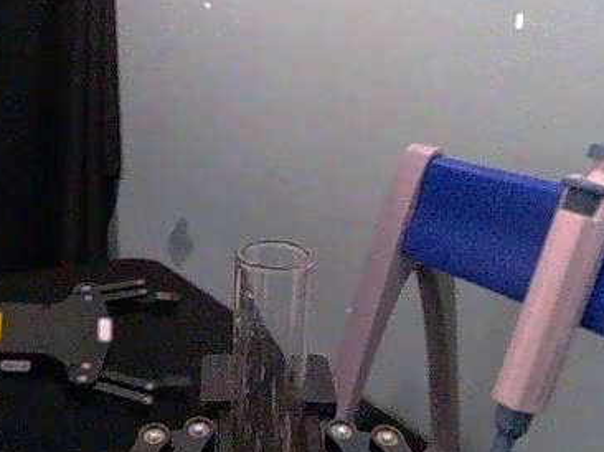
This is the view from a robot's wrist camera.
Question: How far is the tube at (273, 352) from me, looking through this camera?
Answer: ~14.2 cm

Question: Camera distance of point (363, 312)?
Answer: ~43.7 cm

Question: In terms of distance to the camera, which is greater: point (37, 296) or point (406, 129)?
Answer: point (37, 296)

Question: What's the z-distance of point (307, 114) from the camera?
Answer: ~67.3 cm

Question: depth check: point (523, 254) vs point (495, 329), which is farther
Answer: point (495, 329)

